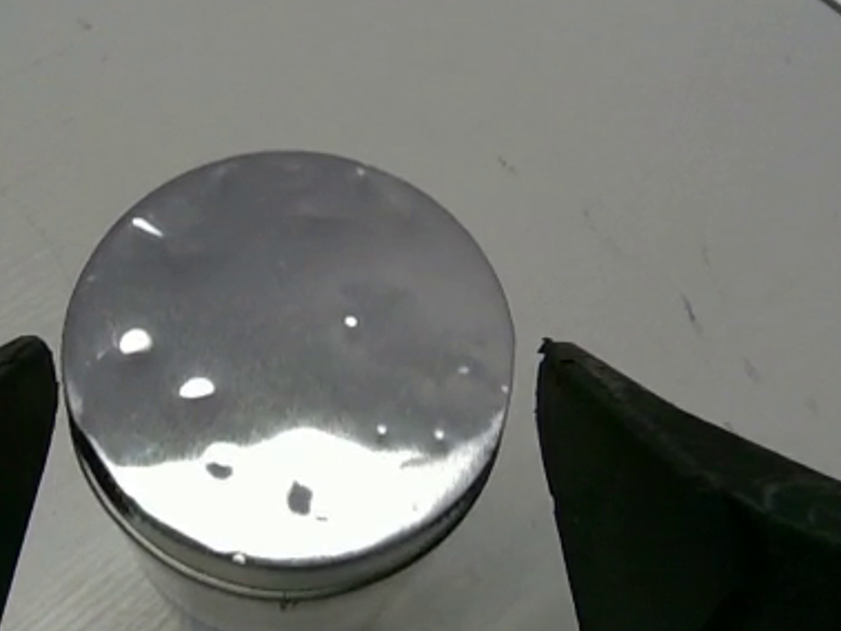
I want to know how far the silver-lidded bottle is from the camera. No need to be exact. ~108 millimetres.
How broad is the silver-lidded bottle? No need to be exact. ~57 millimetres.
